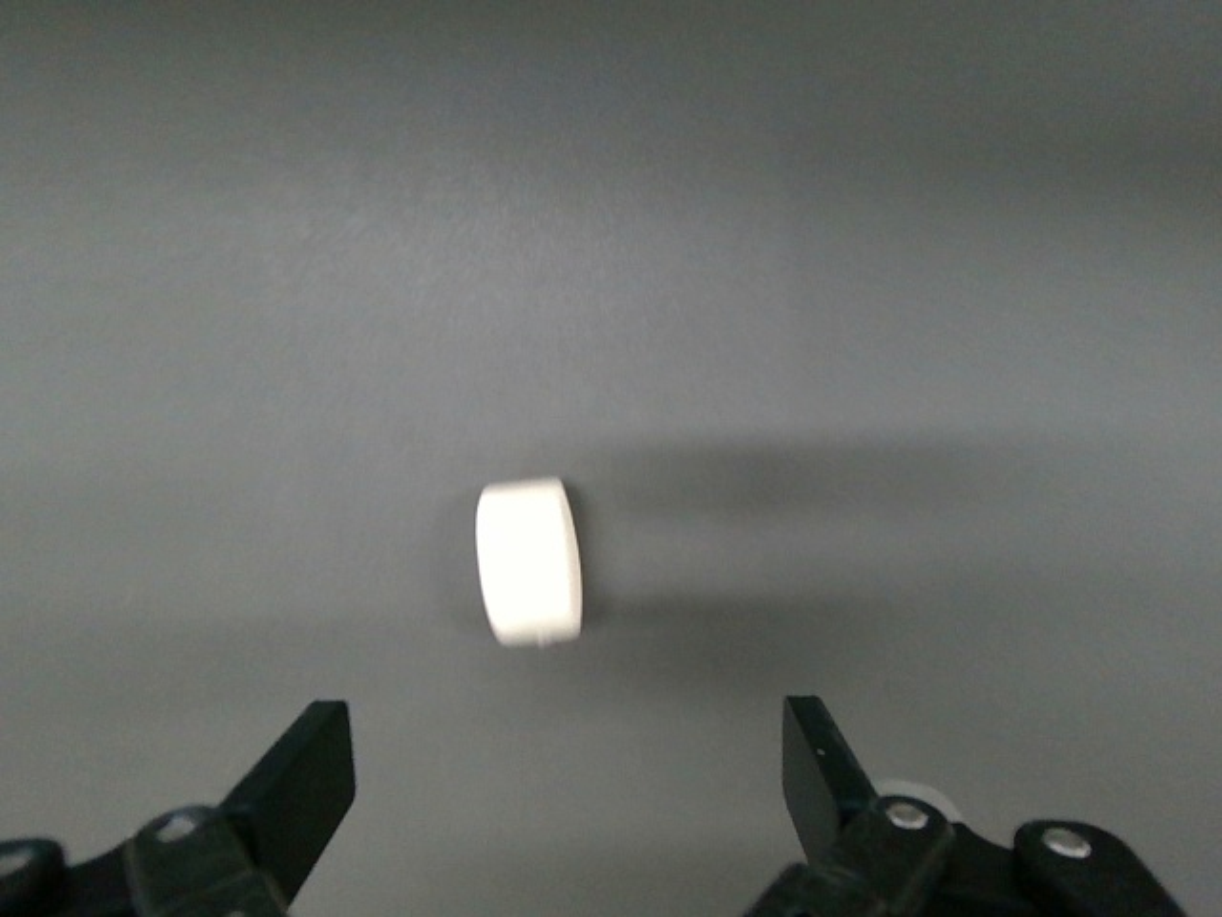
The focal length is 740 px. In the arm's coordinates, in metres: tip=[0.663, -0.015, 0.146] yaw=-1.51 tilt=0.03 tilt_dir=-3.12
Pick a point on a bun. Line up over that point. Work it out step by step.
Bun: at (526, 562)
Spot straight below the gripper: (593, 572)
Error right in the picture ≈ -0.024 m
Error up in the picture ≈ 0.012 m
Picture right, in the arm's axes = (cos(yaw), sin(yaw)) = (cos(-1.51), sin(-1.51)) = (0.061, -0.998)
Picture up, in the arm's axes = (-sin(yaw), cos(yaw)) = (0.998, 0.061)
Move = error right · picture right + error up · picture up = -0.024 · (0.061, -0.998) + 0.012 · (0.998, 0.061) = (0.011, 0.025) m
Target = tip + move = (0.663, -0.015) + (0.011, 0.025) = (0.674, 0.010) m
Distance to move = √(0.011² + 0.025²) = 0.027 m
Lined up already (within 0.02 m)? 0.027 ≥ 0.02, so no
